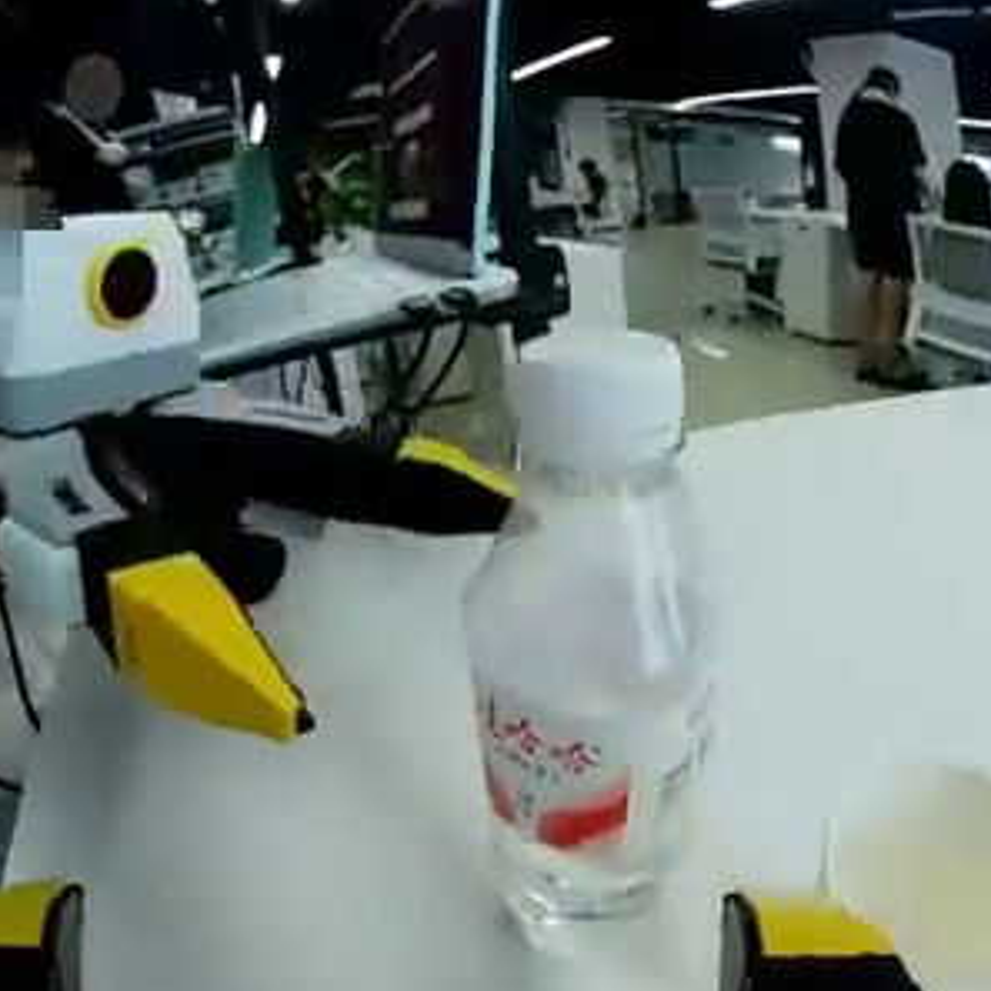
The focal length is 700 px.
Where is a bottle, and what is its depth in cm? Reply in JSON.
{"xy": [585, 608], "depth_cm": 13.0}
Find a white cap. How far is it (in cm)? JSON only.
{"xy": [595, 395], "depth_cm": 11.2}
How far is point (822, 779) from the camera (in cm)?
23.0
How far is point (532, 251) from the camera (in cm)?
52.9
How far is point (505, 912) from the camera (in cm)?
21.5
